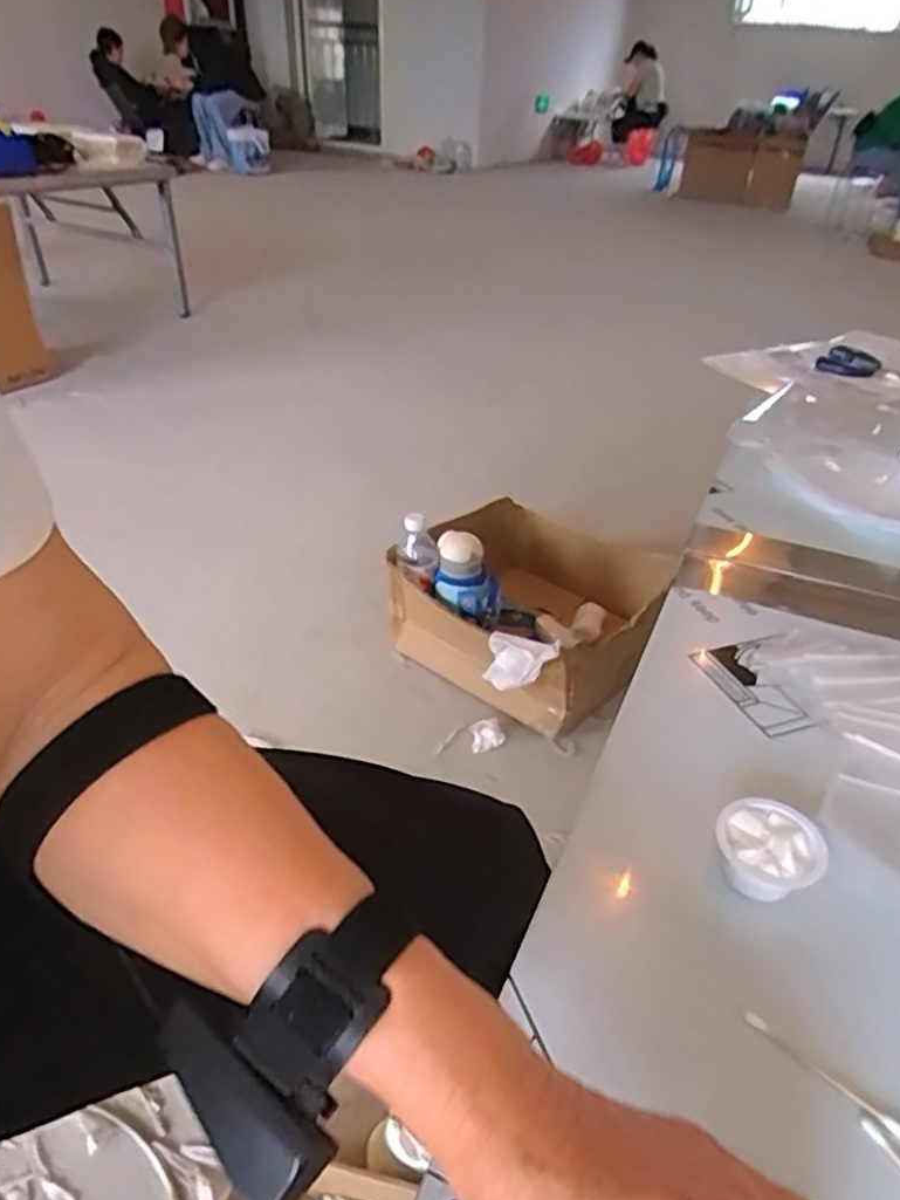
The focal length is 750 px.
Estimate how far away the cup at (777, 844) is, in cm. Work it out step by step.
Opposite edges: (717, 849), (828, 849)
True size ≈ 5.8 cm
Size in pixels = 828 - 717 = 111 px
Depth = focal length × true size / size in pixels = 750 × 5.8 / 111 = 39.2 cm
